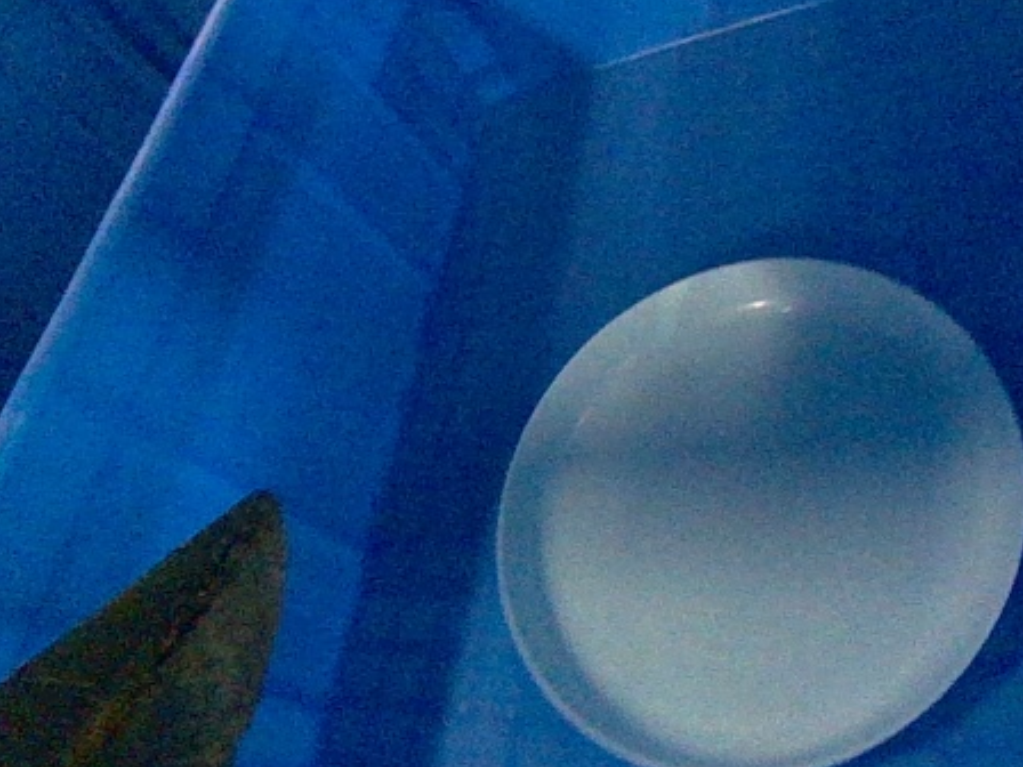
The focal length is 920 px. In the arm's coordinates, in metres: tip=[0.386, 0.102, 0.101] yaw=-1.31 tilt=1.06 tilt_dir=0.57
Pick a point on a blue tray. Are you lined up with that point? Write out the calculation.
Blue tray: at (823, 142)
Going straight down, the gripper lands at: (964, 675)
Gap right in the picture ≈ -0.033 m
Gap up in the picture ≈ 0.229 m
Picture right, in the arm's axes = (cos(yaw), sin(yaw)) = (cos(-1.31), sin(-1.31)) = (0.258, -0.966)
Picture up, in the arm's axes = (-sin(yaw), cos(yaw)) = (0.966, 0.258)
Move = gap right · picture right + gap up · picture up = -0.033 · (0.258, -0.966) + 0.229 · (0.966, 0.258) = (0.213, 0.091) m
New position = tip + move = (0.386, 0.102) + (0.213, 0.091) = (0.599, 0.193) m
Distance to move = √(0.213² + 0.091²) = 0.232 m
Lined up (within 0.02 m)? 0.232 ≥ 0.02, so no
